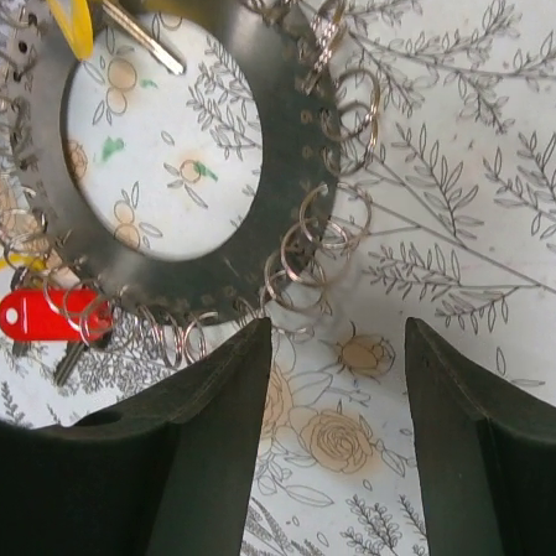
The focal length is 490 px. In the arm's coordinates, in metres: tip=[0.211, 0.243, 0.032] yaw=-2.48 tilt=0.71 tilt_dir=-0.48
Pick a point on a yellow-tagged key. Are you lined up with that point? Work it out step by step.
Yellow-tagged key: pixel (66, 0)
Going straight down, the gripper lands at: (356, 309)
Offset right in the image ≈ -0.083 m
Offset up in the image ≈ 0.099 m
Image right, in the arm's axes = (cos(yaw), sin(yaw)) = (cos(-2.48), sin(-2.48)) = (-0.789, -0.614)
Image up, in the arm's axes = (-sin(yaw), cos(yaw)) = (0.614, -0.789)
Move = offset right · image right + offset up · image up = -0.083 · (-0.789, -0.614) + 0.099 · (0.614, -0.789) = (0.126, -0.027) m
New position = tip + move = (0.211, 0.243) + (0.126, -0.027) = (0.337, 0.216) m
Length of the move = √(0.126² + (-0.027)²) = 0.129 m
Lined up (within 0.02 m)? 0.129 ≥ 0.02, so no
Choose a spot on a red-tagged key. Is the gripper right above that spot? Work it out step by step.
Red-tagged key: pixel (27, 317)
Going straight down, the gripper lands at: (356, 309)
Offset right in the image ≈ -0.140 m
Offset up in the image ≈ -0.014 m
Image right, in the arm's axes = (cos(yaw), sin(yaw)) = (cos(-2.48), sin(-2.48)) = (-0.789, -0.614)
Image up, in the arm's axes = (-sin(yaw), cos(yaw)) = (0.614, -0.789)
Move = offset right · image right + offset up · image up = -0.140 · (-0.789, -0.614) + (-0.014) · (0.614, -0.789) = (0.102, 0.097) m
New position = tip + move = (0.211, 0.243) + (0.102, 0.097) = (0.313, 0.340) m
Length of the move = √(0.102² + 0.097²) = 0.141 m
Lined up (within 0.02 m)? 0.141 ≥ 0.02, so no
